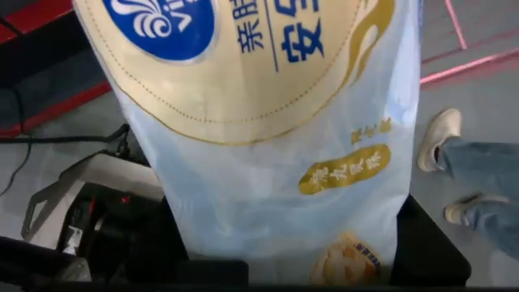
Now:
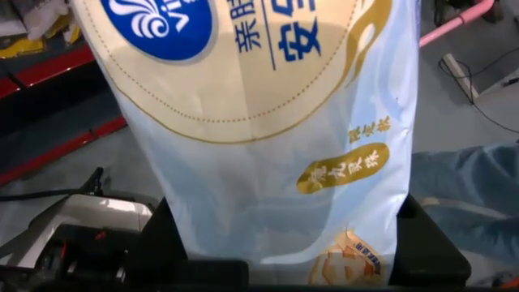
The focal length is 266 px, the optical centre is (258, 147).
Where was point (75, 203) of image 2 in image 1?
[100, 164]
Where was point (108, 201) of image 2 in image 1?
[132, 164]
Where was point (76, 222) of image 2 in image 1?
[101, 182]
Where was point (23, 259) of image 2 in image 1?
[56, 210]
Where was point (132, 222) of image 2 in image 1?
[155, 188]
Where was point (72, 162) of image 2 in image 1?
[101, 111]
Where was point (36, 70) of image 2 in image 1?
[37, 15]
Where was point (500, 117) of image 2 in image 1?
out of view
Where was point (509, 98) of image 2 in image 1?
out of view
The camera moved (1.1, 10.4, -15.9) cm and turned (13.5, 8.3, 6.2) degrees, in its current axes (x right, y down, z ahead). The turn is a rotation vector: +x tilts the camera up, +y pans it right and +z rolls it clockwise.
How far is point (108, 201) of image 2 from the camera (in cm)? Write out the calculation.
Match in image 1: (132, 164)
Lens distortion: small
With the camera's turn undone = (132, 164) rotated by (-13.5, -8.3, -6.2) degrees = (79, 252)
Disparity in y = 252 − 201 = 51 px
Pixels from centre = 252 − 147 = 105 px
Depth = (focal length × move down − pixels from centre × move ahead) / disparity = (266 × 10.4 − 105 × (-15.9)) / 51 = (2766.4 − (-1669.5)) / 51 = 4435.9 / 51 = 87.0 cm
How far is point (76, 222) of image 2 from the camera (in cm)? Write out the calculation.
Match in image 1: (101, 182)
Lens distortion: small
With the camera's turn undone = (101, 182) rotated by (-13.5, -8.3, -6.2) degrees = (38, 280)
Disparity in y = 280 − 222 = 58 px
Pixels from centre = 280 − 147 = 133 px
Depth = (focal length × move down − pixels from centre × move ahead) / disparity = (266 × 10.4 − 133 × (-15.9)) / 58 = (2766.4 − (-2114.7)) / 58 = 4881.1 / 58 = 84.2 cm
